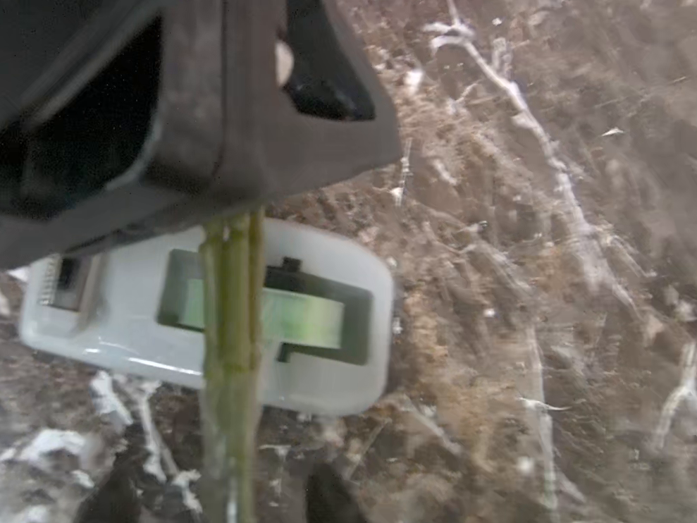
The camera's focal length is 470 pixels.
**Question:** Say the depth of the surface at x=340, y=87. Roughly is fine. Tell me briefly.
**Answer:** 0.11 metres from the camera.

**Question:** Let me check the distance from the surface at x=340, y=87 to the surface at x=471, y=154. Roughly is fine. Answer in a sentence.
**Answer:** It's about 0.17 metres.

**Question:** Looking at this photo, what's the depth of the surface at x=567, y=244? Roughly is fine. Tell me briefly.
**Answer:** About 0.30 metres from the camera.

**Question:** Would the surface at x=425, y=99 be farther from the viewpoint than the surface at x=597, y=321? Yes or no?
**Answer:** no

